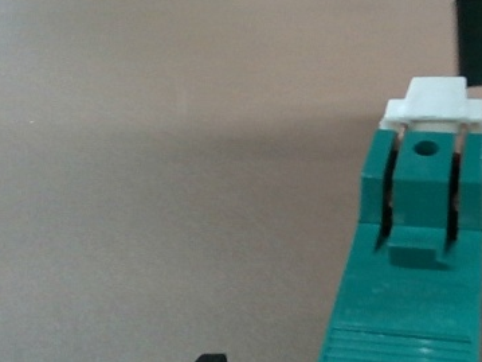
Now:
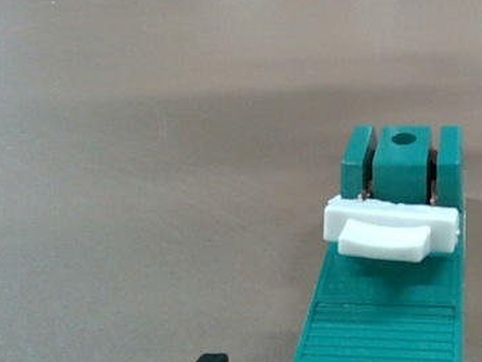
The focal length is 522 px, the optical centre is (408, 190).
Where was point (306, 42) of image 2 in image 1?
[329, 4]
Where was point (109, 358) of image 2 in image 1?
[131, 359]
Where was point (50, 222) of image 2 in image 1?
[72, 206]
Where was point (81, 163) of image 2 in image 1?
[101, 140]
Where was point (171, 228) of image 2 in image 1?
[190, 217]
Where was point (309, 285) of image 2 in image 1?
[326, 289]
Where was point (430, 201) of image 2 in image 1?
[451, 217]
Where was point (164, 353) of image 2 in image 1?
[184, 356]
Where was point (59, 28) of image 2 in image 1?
out of view
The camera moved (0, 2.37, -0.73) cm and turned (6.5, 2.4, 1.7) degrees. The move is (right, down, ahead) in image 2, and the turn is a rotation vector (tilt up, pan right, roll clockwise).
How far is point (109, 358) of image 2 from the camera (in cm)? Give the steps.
Match in image 1: (131, 359)
Lens distortion: small
Without the rotation = (131, 359) rotated by (-6.5, -2.4, -1.7) degrees = (95, 442)
Parallax in y = 442 - 358 = 84 px
Pixels from centre = 442 - 190 = 252 px
Depth = (focal length * move down - pixels from centre * move ahead) / parallax = (522 * 2.37 - 252 * (-0.73)) / 84 = (1237.14 - (-183.96)) / 84 = 1421.1 / 84 = 16.9 cm
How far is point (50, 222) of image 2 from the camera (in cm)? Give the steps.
Match in image 1: (72, 206)
Lens distortion: small
Without the rotation = (72, 206) rotated by (-6.5, -2.4, -1.7) degrees = (38, 278)
Parallax in y = 278 - 222 = 56 px
Pixels from centre = 278 - 190 = 88 px
Depth = (focal length * move down - pixels from centre * move ahead) / parallax = (522 * 2.37 - 88 * (-0.73)) / 56 = (1237.14 - (-64.24)) / 56 = 1301.38 / 56 = 23.2 cm
